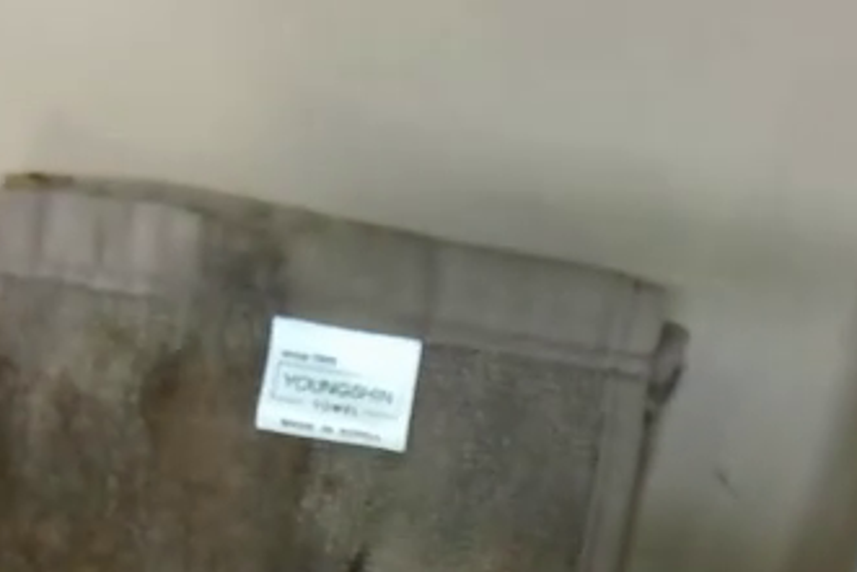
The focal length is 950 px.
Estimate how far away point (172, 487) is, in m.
0.198
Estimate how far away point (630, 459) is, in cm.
18.0
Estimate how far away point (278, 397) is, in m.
0.190
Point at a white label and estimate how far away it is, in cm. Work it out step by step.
Pixel: (337, 384)
Edges: (266, 372), (414, 397)
Apparent size = √((414 − 266)² + (397 − 372)²) = 150 px
True size ≈ 3.1 cm
Depth = focal length × true size ÷ apparent size = 950 × 3.1 ÷ 150 = 19.6 cm
